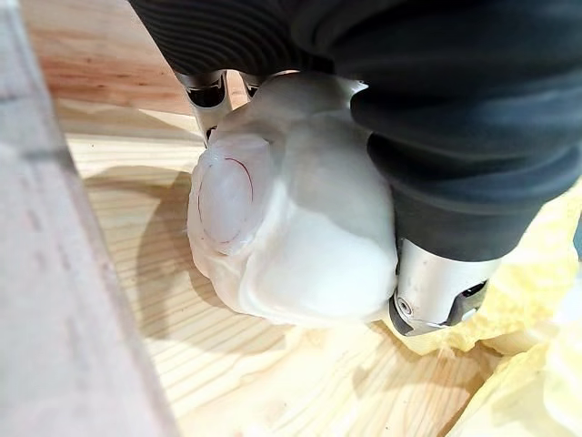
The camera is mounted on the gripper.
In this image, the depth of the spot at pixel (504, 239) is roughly 8 centimetres.
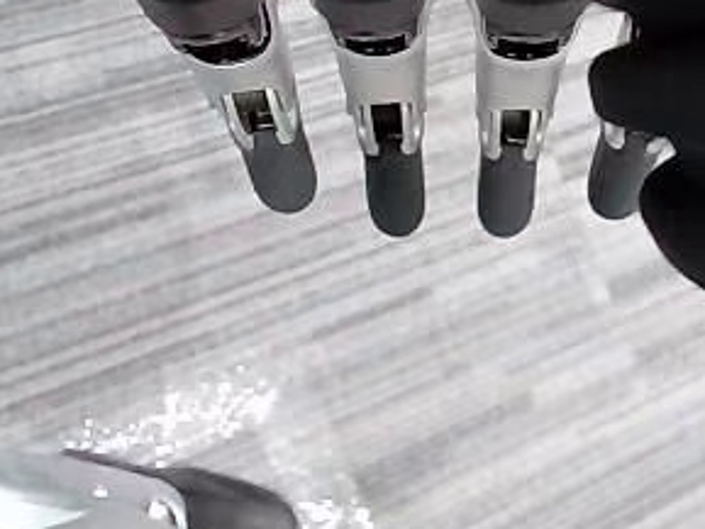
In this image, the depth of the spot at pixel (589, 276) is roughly 61 centimetres.
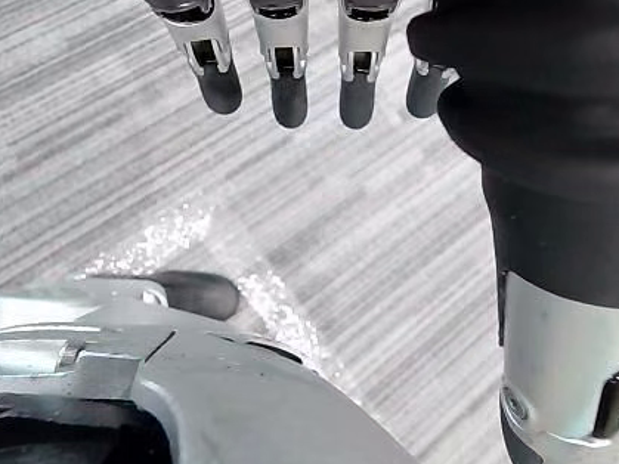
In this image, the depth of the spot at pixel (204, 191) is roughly 55 centimetres.
